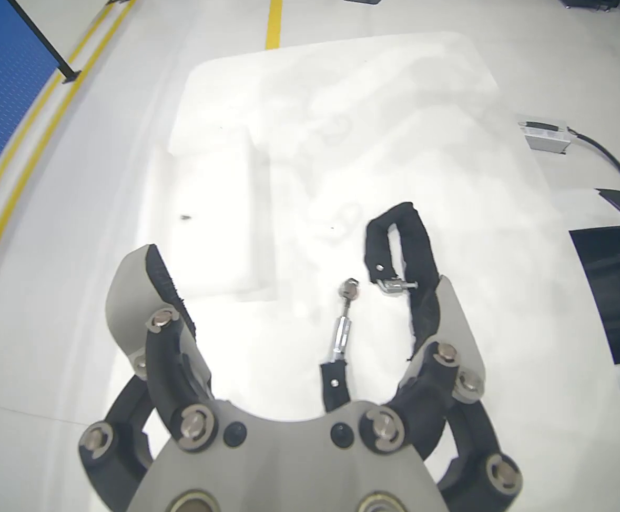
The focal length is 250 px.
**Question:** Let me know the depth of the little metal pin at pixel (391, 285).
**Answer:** 11.9 in

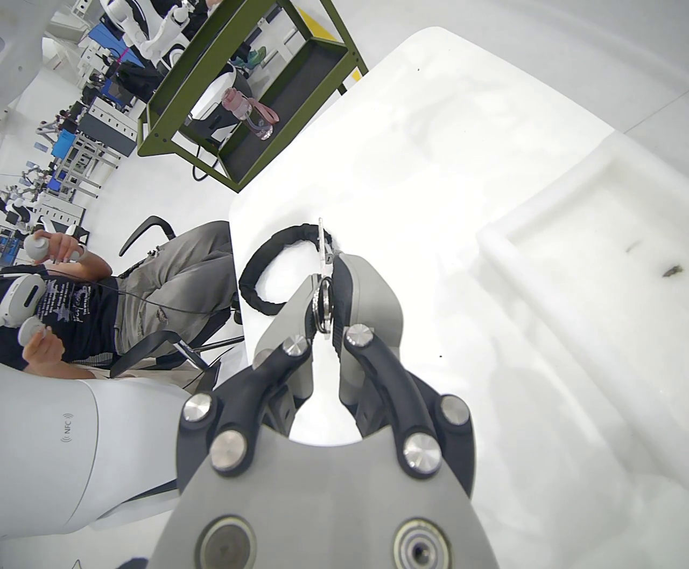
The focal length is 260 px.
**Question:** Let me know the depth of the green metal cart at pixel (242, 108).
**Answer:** 36.5 in

